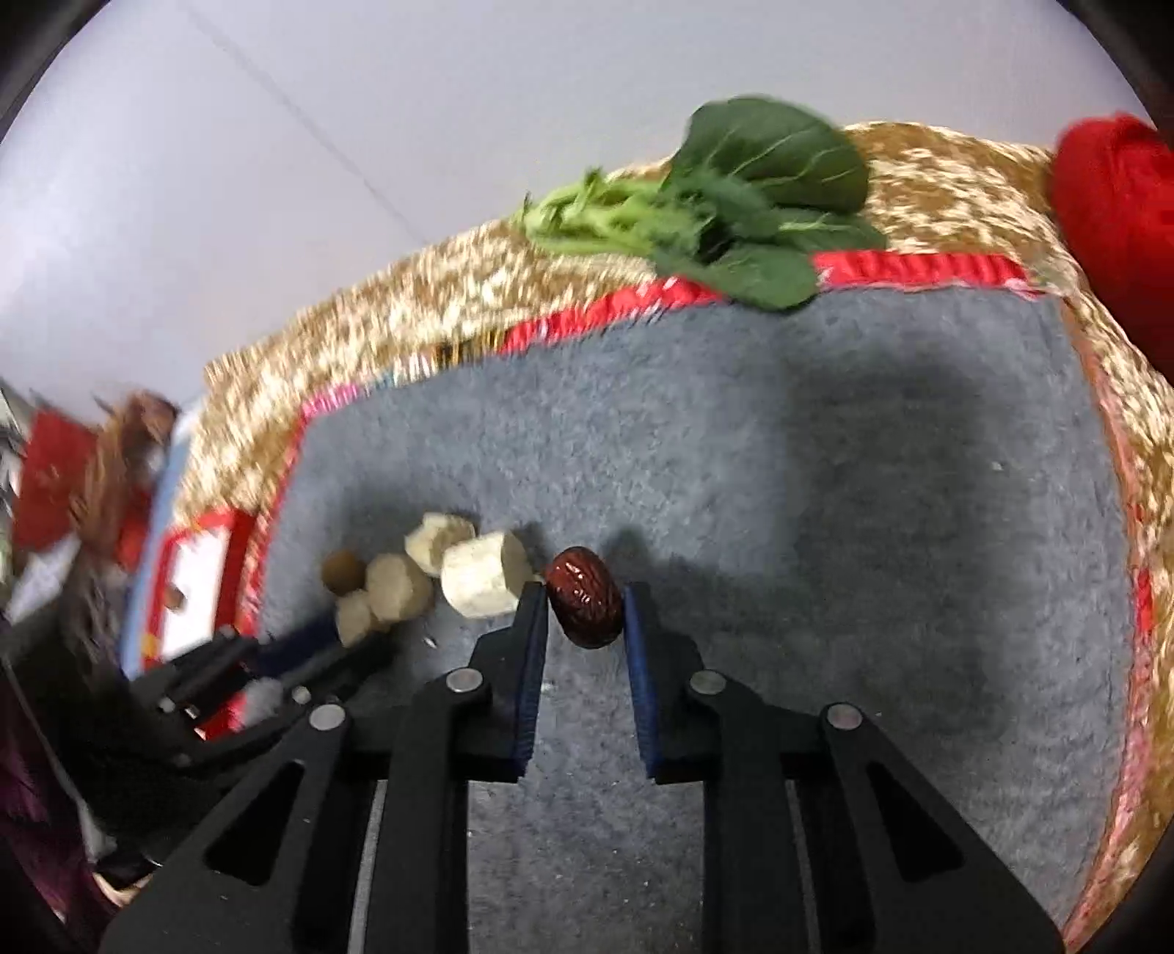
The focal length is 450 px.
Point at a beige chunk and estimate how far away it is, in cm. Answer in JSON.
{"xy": [486, 571], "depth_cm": 13.9}
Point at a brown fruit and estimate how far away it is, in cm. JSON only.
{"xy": [580, 588], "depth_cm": 10.8}
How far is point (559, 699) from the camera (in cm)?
13.5
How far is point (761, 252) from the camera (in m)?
0.135
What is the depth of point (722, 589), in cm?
12.5
